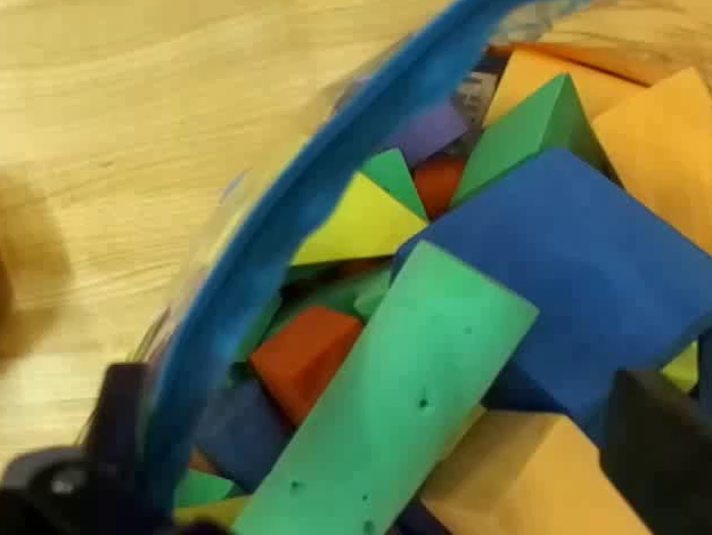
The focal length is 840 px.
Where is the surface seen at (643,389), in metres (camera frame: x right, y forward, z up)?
(0.049, 0.155, -0.022)

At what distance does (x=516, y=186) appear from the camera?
0.884 ft

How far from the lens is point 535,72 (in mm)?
322

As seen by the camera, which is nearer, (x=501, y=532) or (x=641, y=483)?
(x=641, y=483)

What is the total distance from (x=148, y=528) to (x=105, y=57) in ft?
1.187

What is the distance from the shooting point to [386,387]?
0.745ft

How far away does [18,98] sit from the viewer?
16.55 inches

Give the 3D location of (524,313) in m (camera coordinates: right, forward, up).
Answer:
(0.042, 0.224, -0.012)

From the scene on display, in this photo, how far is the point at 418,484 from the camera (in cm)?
23.8

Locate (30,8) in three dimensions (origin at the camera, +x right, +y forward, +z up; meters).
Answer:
(-0.166, 0.415, 0.133)

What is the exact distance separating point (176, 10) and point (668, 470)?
0.337 meters

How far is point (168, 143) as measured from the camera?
415 millimetres

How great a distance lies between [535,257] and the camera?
26.1 centimetres

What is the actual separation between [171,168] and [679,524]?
323 mm

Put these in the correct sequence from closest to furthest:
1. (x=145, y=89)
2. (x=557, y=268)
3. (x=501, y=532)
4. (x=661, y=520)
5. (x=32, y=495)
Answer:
1. (x=32, y=495)
2. (x=661, y=520)
3. (x=501, y=532)
4. (x=557, y=268)
5. (x=145, y=89)

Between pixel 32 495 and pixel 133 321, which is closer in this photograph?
pixel 32 495

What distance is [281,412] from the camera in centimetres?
35.0

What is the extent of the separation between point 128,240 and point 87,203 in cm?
2.9

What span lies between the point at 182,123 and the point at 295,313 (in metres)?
0.132

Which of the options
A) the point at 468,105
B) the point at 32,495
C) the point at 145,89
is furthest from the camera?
the point at 145,89

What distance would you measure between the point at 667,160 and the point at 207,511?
0.695 feet

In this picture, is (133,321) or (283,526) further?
(133,321)

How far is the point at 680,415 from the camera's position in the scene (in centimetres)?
14.4
